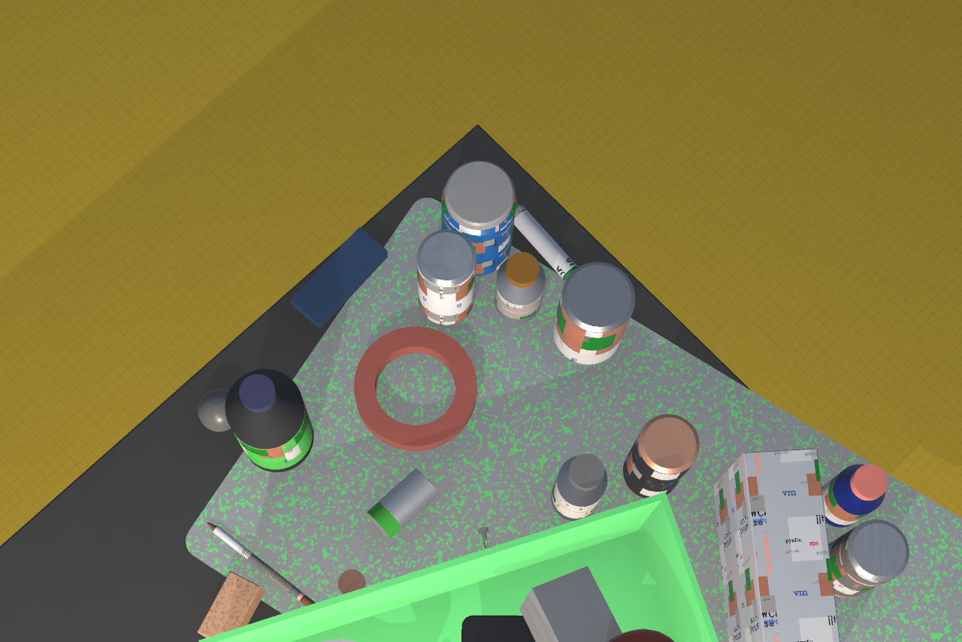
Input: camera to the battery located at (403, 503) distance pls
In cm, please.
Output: 148 centimeters
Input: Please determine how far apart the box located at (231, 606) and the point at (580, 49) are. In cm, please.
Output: 131 centimeters
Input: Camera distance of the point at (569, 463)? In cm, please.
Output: 142 centimeters
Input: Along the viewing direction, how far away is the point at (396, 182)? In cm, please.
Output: 244 centimeters
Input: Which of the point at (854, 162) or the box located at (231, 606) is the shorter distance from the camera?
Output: The box located at (231, 606)
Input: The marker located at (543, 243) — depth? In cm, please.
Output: 157 centimeters
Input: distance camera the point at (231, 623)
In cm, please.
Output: 144 centimeters
